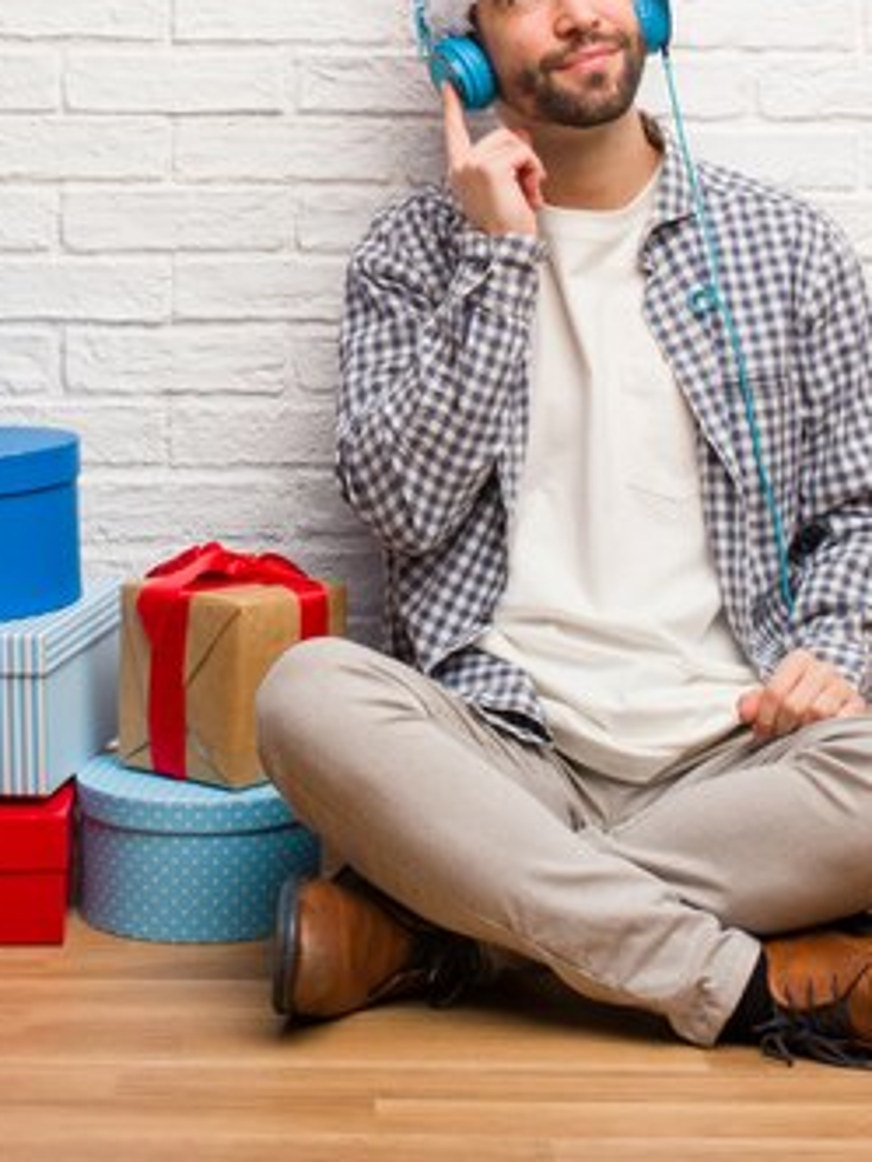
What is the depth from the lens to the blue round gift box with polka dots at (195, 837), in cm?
217.4
